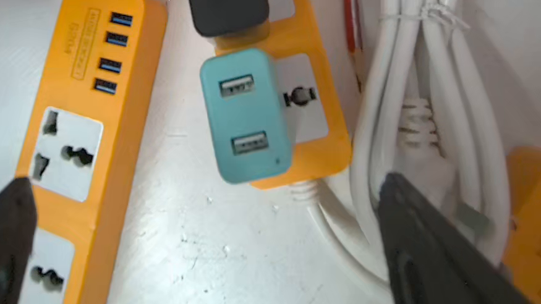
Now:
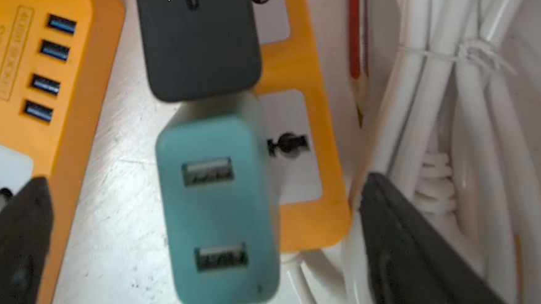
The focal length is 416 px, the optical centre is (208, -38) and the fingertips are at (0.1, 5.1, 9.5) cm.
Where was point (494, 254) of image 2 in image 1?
[464, 166]
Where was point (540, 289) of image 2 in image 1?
[494, 183]
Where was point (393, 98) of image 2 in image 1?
[378, 54]
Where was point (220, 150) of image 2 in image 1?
[245, 70]
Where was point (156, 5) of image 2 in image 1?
out of view
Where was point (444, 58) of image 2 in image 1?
[412, 18]
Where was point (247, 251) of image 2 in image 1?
[267, 138]
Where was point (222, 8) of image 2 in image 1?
out of view
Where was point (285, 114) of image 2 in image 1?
[295, 74]
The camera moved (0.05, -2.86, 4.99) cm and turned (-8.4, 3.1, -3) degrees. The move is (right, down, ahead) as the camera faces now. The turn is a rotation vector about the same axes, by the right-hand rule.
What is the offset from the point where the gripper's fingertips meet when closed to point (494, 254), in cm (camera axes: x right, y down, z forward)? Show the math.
Match in image 1: (464, 166)
Lens distortion: small
Without the rotation = (464, 166) rotated by (8.4, -3.1, 3) degrees = (412, 101)
Parallax in y = 101 - 254 = -153 px
Pixels from centre = 101 - (-38) = 139 px
Depth = (focal length × move down - pixels from centre × move ahead) / parallax = (416 × (-2.86) - 139 × 4.99) / (-153) = (-1189.76 - 693.61) / (-153) = -1883.37 / (-153) = 12.3 cm
Right of the camera ≈ 8.5 cm
Down from the camera ≈ 8.1 cm
From the fingertips = (right, down, depth) - fingertips = (8.5, 8.1, 12.3) - (0.1, 5.1, 9.5) = (8.4, 3.0, 2.8) cm
Would the fingertips close on that exact spot? no
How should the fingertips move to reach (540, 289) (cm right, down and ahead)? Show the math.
Match in image 1: (494, 183)
Lens distortion: small
Without the rotation = (494, 183) rotated by (8.4, -3.1, 3) degrees = (436, 117)
Parallax in y = 117 - 289 = -172 px
Pixels from centre = 117 - (-38) = 155 px
Depth = (focal length × move down - pixels from centre × move ahead) / parallax = (416 × (-2.86) - 155 × 4.99) / (-172) = (-1189.76 - 773.45) / (-172) = -1963.21 / (-172) = 11.4 cm
Right of the camera ≈ 9.2 cm
Down from the camera ≈ 8.4 cm
From the fingertips = (right, down, depth) - fingertips = (9.2, 8.4, 11.4) - (0.1, 5.1, 9.5) = (9.1, 3.3, 1.9) cm
Would the fingertips close on that exact spot? no
